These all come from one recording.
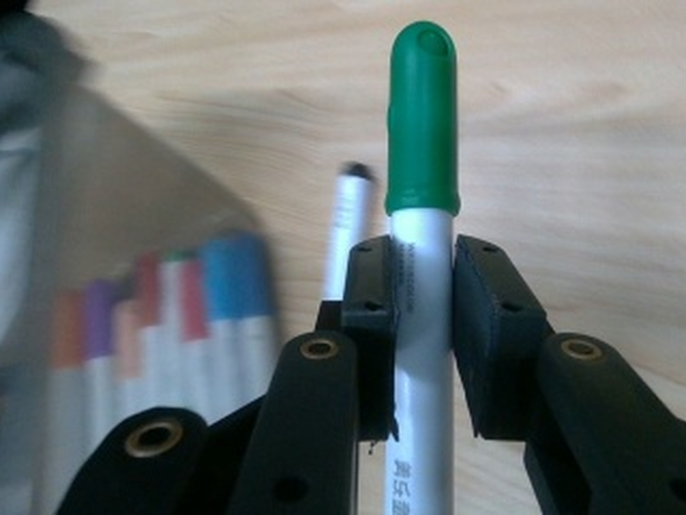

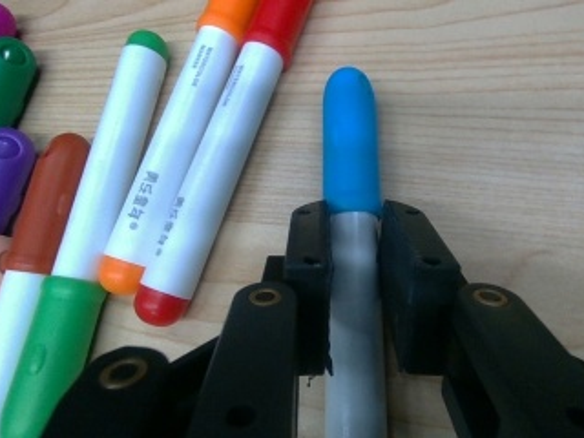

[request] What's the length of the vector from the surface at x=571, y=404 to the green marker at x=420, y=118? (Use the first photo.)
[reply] 68 mm.
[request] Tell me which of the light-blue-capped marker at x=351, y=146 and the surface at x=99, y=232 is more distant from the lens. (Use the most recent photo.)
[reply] The surface at x=99, y=232.
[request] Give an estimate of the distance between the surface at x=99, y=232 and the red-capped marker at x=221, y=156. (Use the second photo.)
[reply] 44 mm.
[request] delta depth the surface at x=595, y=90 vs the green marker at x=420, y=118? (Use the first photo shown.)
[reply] 87 mm.
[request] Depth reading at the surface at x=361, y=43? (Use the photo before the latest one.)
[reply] 265 mm.
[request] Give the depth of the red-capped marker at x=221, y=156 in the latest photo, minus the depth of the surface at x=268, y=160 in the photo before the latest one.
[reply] -156 mm.
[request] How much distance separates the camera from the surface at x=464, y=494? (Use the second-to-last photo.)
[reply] 175 mm.
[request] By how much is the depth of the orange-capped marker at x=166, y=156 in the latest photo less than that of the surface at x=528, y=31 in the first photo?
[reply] 91 mm.
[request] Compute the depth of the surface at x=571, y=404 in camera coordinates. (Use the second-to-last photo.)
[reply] 60 mm.
